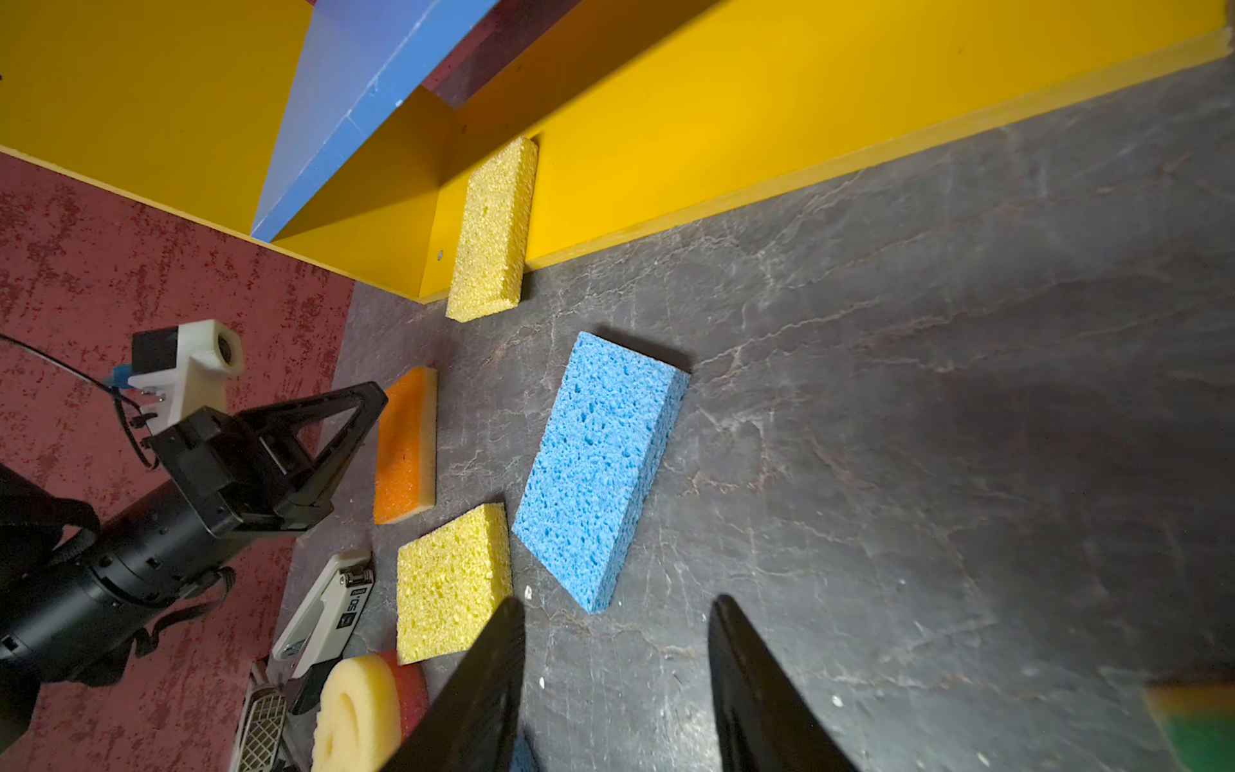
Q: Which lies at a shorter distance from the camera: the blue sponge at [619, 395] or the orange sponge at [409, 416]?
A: blue sponge
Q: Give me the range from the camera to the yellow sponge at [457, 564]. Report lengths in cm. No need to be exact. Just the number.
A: 29
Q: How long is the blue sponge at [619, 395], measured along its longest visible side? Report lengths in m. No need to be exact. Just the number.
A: 0.12
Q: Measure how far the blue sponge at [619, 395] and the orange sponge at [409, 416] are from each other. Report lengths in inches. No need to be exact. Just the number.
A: 9
